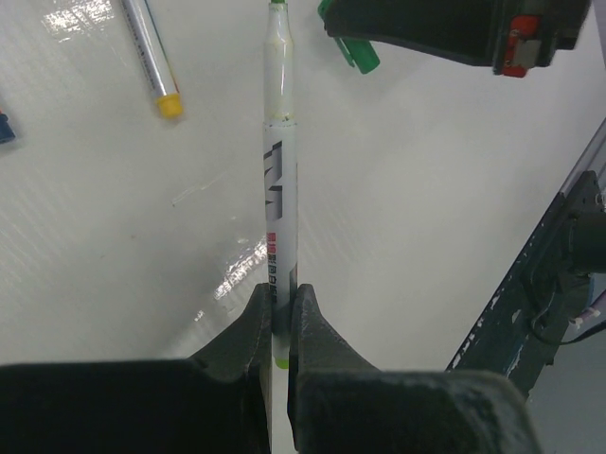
- From where the camera stands, is the surface at x=335, y=153 or the surface at x=505, y=43 closer?
A) the surface at x=505, y=43
B) the surface at x=335, y=153
- A) the surface at x=505, y=43
- how much further back is the surface at x=579, y=46 compared to the surface at x=452, y=233
A) 5.7in
B) 11.3in
C) 22.6in
D) 2.8in
- A) 5.7in
- Looking at this photo, is the surface at x=291, y=195 or the surface at x=391, y=113 farther from where the picture was taken?
A) the surface at x=291, y=195
B) the surface at x=391, y=113
- B) the surface at x=391, y=113
- does the surface at x=260, y=110 exceed 20in in distance from the camera
A) No
B) Yes
- A) No
- Estimate the real-world distance between the surface at x=452, y=233 and the surface at x=579, y=46.
A) 8.7in
B) 13.1in
- B) 13.1in
- how far the surface at x=335, y=153 from the surface at x=291, y=195
A) 7.7in
B) 4.3in
- B) 4.3in
